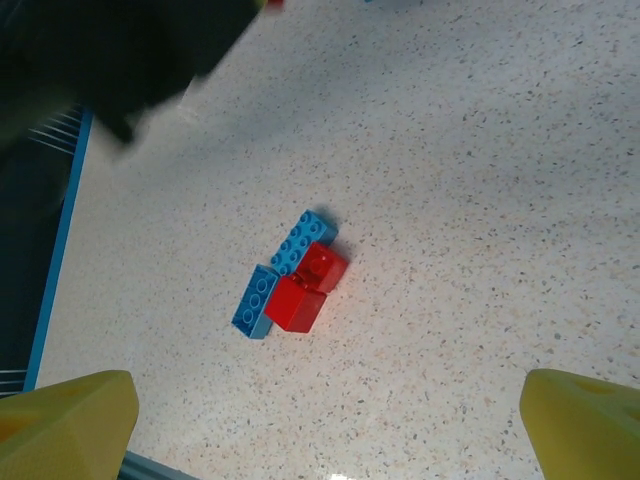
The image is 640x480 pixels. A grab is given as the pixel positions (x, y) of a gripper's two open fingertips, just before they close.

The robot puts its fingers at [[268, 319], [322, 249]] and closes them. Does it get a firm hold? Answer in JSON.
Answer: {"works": false, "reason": "too_narrow"}

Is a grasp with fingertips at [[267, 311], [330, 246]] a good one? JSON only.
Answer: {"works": false, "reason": "too_narrow"}

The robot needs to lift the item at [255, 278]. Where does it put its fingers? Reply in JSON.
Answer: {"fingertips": [[266, 259], [323, 314]]}

